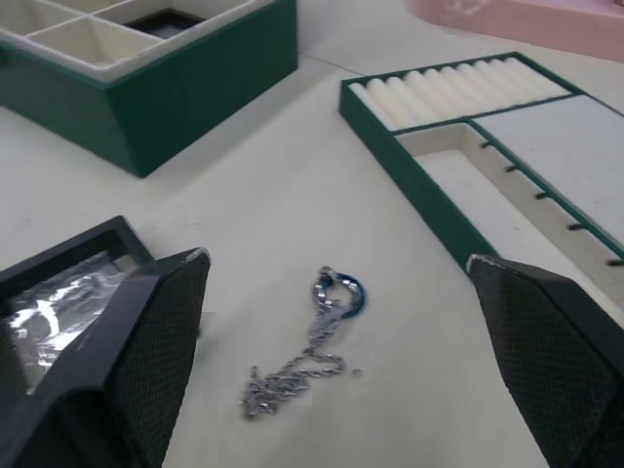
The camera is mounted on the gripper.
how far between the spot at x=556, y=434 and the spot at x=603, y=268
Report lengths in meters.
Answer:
0.134
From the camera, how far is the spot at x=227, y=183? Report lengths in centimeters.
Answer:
22.0
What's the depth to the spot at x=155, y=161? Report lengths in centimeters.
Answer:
22.3
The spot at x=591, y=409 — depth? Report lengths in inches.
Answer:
2.4
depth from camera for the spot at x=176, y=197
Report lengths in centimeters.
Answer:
21.1
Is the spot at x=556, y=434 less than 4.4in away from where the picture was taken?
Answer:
yes
